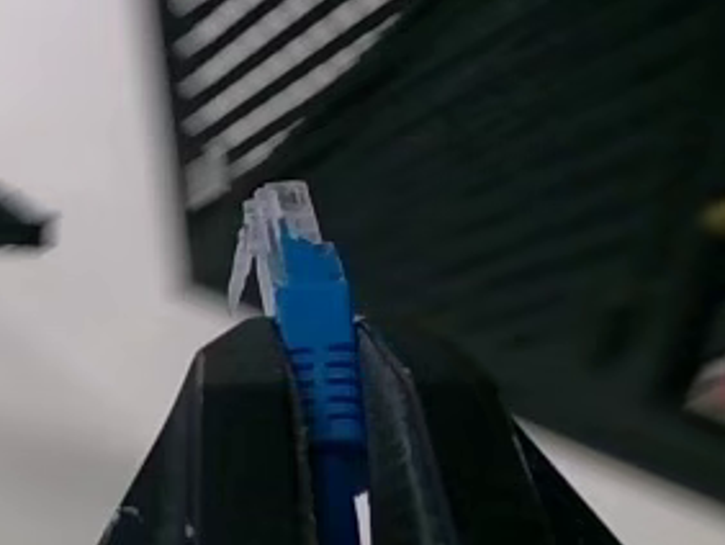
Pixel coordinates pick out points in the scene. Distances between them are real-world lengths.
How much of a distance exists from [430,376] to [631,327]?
14.0cm

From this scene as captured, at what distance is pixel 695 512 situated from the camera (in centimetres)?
23.6

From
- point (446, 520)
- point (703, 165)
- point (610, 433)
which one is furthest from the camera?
point (610, 433)

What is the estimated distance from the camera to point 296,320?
9.6 centimetres

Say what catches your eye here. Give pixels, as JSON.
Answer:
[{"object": "blue ethernet cable", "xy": [317, 343]}]

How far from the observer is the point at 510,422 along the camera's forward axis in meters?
0.08

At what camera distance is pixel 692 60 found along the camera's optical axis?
0.550ft

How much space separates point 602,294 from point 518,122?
41 millimetres

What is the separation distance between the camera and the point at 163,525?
67 mm

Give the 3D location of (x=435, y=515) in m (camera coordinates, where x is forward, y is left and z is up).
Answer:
(0.067, -0.005, -0.016)

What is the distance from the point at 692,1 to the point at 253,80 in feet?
0.28

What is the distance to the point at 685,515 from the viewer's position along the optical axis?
235 mm

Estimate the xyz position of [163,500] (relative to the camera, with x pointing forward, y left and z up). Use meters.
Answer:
(0.070, 0.014, -0.016)

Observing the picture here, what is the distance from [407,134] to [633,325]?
0.192 ft

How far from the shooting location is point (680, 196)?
18.5cm

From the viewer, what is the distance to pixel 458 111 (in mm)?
191

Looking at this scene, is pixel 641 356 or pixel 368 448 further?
pixel 641 356

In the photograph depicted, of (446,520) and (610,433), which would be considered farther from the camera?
(610,433)
